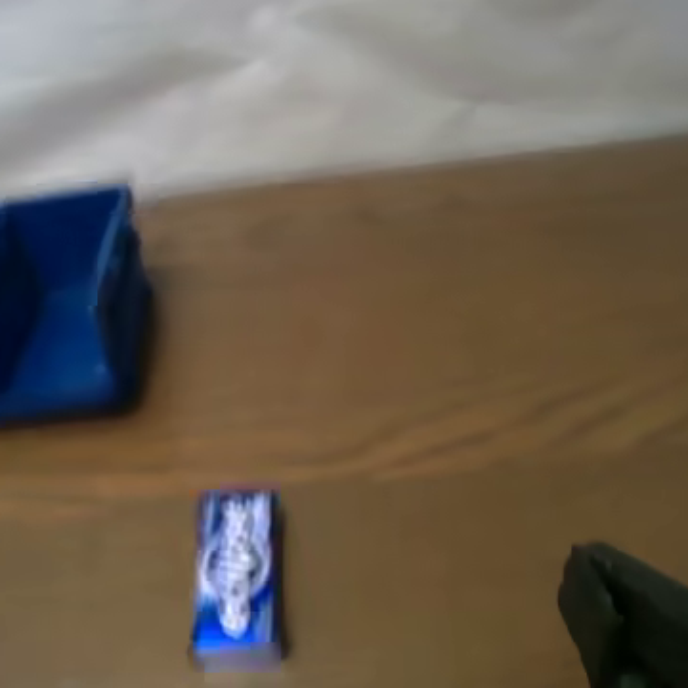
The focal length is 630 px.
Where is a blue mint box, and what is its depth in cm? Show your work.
Position in the image: (236, 629)
Endpoints: (197, 580), (278, 580)
Apparent size = 278 - 197 = 81 px
Actual size ≈ 3.4 cm
Distance from the camera = focal length · actual size / apparent size = 630 · 3.4 / 81 = 26.4 cm
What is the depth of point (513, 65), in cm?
53.4
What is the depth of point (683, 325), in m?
0.393
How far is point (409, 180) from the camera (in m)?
0.573
